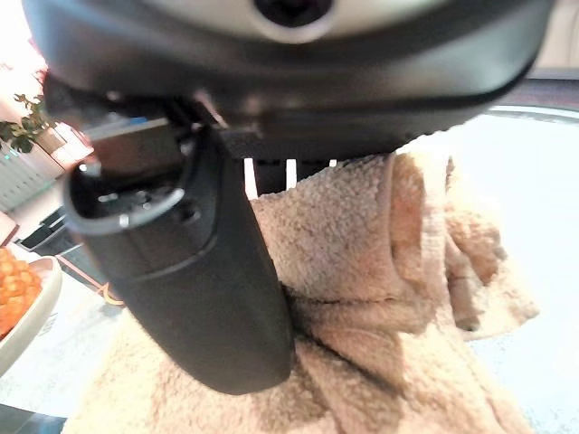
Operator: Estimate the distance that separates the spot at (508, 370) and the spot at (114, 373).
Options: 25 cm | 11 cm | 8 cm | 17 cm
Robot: 17 cm
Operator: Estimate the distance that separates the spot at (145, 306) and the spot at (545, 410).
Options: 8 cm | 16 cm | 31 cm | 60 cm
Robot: 16 cm
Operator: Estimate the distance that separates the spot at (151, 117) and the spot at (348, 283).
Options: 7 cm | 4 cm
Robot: 7 cm
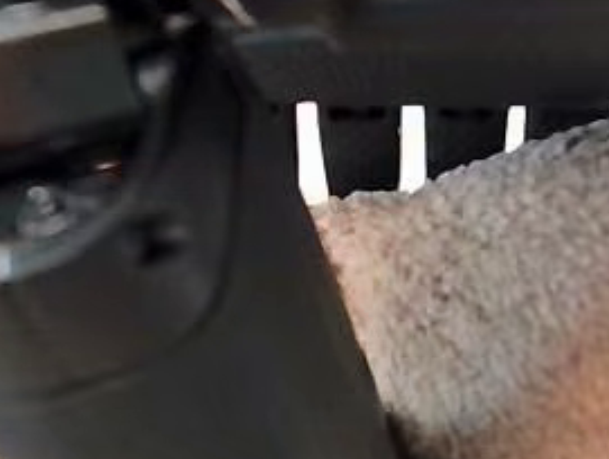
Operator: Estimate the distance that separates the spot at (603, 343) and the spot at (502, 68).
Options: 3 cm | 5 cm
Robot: 3 cm
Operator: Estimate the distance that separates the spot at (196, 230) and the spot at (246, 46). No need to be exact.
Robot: 2 cm
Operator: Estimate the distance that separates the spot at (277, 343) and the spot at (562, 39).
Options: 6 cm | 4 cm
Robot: 4 cm
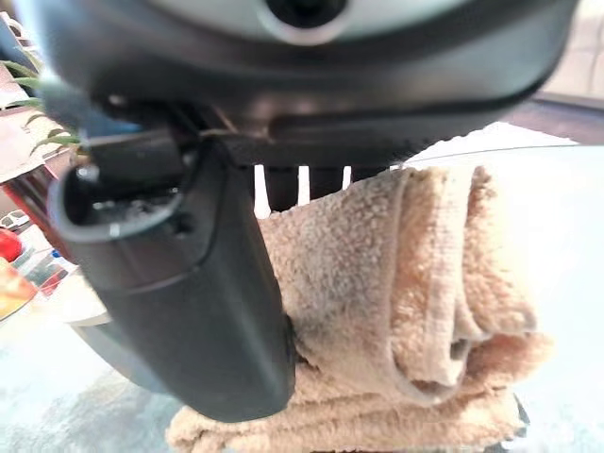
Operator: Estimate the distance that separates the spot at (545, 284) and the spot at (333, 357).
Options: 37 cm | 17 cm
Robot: 17 cm
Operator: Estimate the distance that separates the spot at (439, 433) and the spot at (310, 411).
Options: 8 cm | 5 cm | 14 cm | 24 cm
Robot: 5 cm
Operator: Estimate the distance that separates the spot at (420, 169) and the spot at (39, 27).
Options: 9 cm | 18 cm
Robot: 9 cm
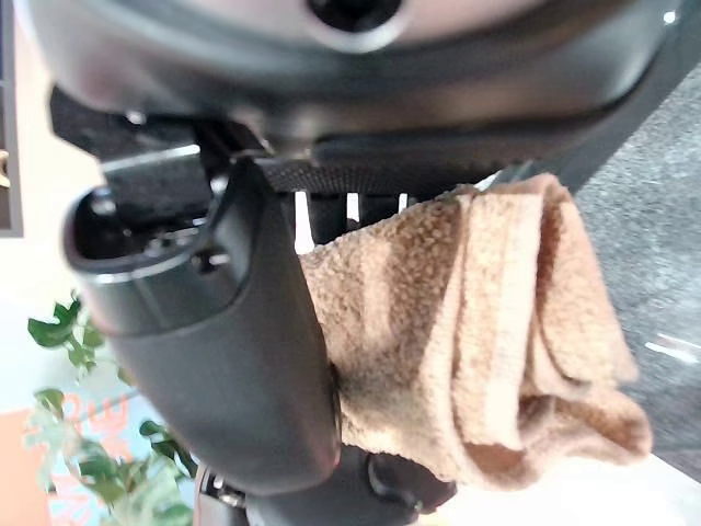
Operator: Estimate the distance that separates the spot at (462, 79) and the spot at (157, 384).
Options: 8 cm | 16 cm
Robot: 8 cm
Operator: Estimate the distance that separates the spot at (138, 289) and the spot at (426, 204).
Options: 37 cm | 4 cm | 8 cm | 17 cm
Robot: 8 cm
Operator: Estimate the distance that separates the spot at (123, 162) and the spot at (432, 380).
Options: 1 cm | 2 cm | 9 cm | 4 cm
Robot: 9 cm
